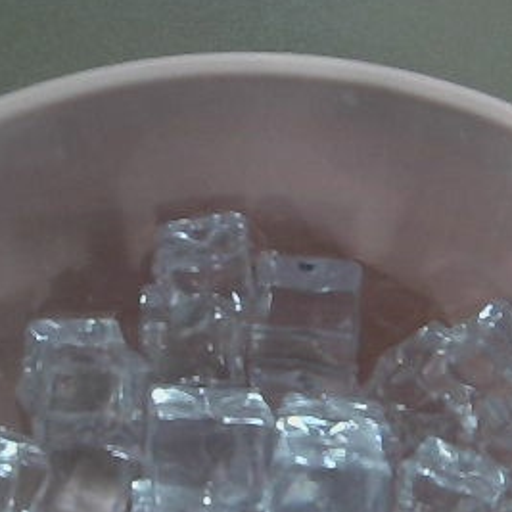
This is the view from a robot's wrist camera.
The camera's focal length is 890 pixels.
Set the gripper width for the ice at (209, 436): how wide is it? Reply in plain English. Looks like 25 mm.
